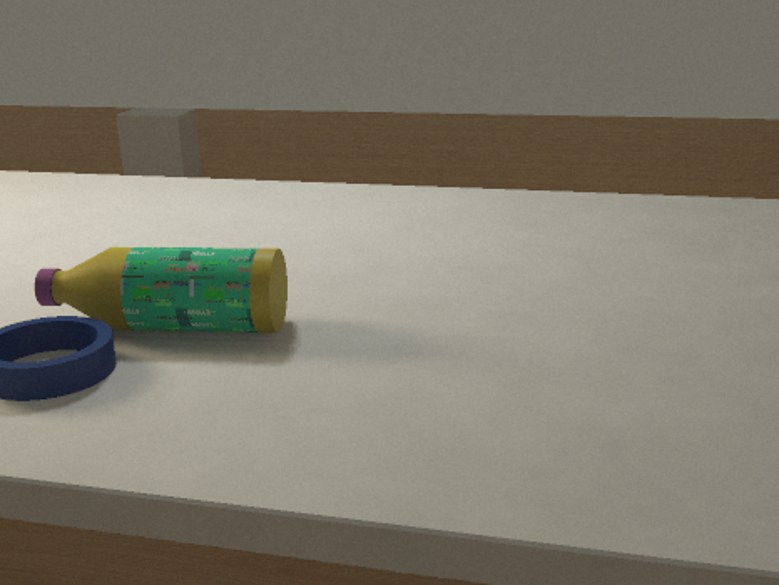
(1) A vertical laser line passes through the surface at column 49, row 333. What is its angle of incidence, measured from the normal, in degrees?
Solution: 90 degrees
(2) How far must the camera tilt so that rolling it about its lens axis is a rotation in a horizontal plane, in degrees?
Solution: 70 degrees
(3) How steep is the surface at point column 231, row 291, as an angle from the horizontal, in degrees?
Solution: 72 degrees
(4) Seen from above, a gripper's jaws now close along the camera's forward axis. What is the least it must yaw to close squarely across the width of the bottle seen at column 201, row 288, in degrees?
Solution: 6 degrees
